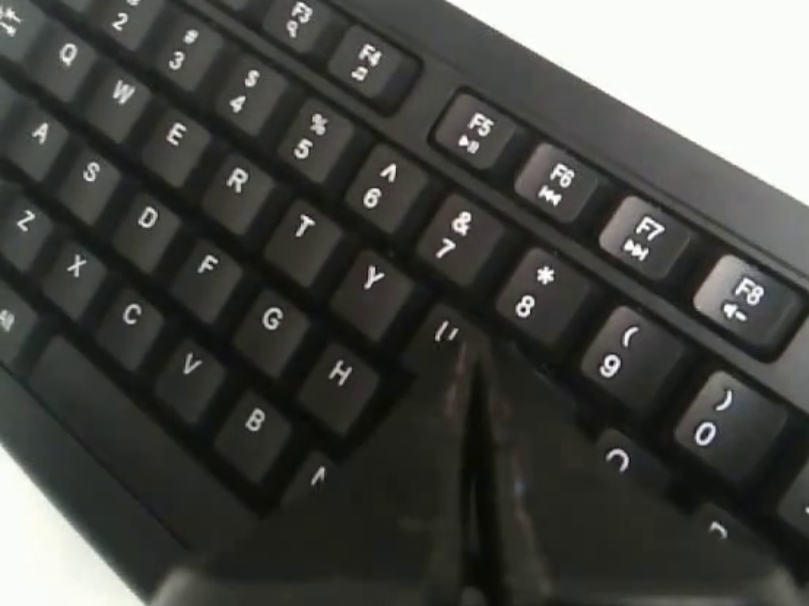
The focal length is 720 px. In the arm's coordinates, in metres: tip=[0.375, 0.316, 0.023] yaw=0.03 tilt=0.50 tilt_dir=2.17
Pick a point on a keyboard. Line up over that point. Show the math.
Keyboard: pixel (289, 181)
Where the gripper would land: (496, 413)
Error right in the image ≈ -0.048 m
Error up in the image ≈ 0.045 m
Image right, in the arm's axes = (cos(yaw), sin(yaw)) = (cos(0.03), sin(0.03)) = (1.000, 0.030)
Image up, in the arm's axes = (-sin(yaw), cos(yaw)) = (-0.030, 1.000)
Move = error right × image right + error up × image up = -0.048 × (1.000, 0.030) + 0.045 × (-0.030, 1.000) = (-0.049, 0.044) m
Target = tip + move = (0.375, 0.316) + (-0.049, 0.044) = (0.326, 0.360) m
Distance to move = √((-0.049)² + 0.044²) = 0.066 m
Lined up to begin with (within 0.02 m)? 0.066 ≥ 0.02, so no
